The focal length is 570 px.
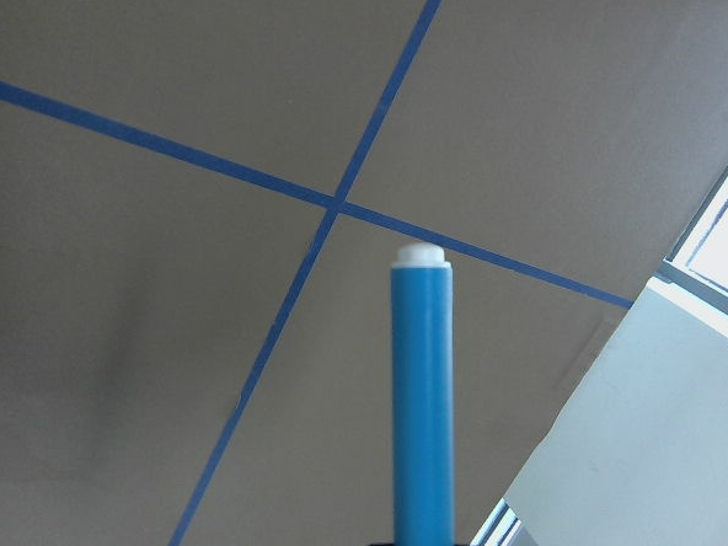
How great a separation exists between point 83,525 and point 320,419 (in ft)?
0.73

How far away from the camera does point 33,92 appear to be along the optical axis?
1.046ft

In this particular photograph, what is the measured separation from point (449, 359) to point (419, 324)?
12 millimetres

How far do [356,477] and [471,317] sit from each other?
217 millimetres

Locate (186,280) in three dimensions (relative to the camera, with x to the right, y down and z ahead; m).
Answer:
(-0.129, 0.006, 0.415)

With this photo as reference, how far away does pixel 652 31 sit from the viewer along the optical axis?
0.46m

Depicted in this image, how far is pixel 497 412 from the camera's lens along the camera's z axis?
0.65 meters

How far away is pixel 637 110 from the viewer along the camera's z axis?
0.50 m

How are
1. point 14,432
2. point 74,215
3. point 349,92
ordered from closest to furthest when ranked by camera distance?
point 74,215 → point 349,92 → point 14,432

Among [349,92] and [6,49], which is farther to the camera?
[349,92]

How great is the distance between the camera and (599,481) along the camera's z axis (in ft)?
3.20

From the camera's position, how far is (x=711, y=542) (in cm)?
82.9

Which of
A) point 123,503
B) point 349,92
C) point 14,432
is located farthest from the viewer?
point 123,503

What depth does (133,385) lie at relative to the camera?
17.49 inches

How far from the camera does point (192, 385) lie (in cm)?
46.6

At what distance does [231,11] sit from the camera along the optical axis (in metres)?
0.34

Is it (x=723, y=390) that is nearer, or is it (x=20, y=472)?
(x=20, y=472)

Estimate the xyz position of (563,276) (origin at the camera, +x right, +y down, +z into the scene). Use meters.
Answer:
(0.204, 0.003, 0.575)

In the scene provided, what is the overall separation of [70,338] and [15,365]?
0.132ft

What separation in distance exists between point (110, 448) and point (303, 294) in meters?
0.20

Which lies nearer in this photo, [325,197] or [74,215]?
[74,215]

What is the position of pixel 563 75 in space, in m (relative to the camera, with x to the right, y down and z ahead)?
(0.160, -0.158, 0.450)

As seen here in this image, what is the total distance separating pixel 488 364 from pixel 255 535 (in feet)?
0.99
